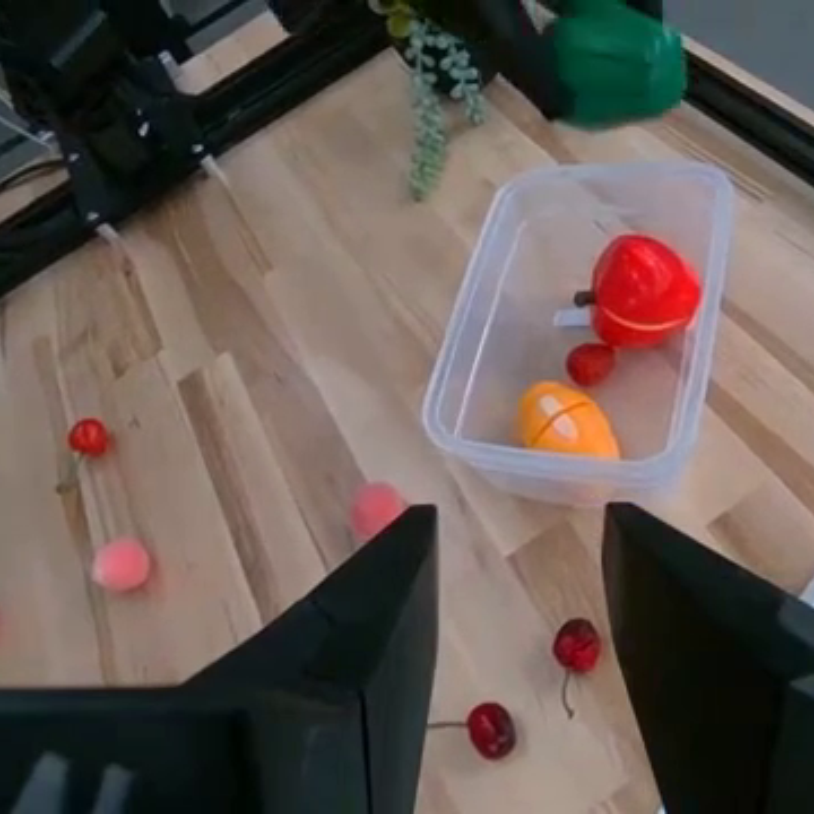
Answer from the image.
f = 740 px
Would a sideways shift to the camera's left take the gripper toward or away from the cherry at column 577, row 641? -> away from
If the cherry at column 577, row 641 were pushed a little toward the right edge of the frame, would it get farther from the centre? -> yes
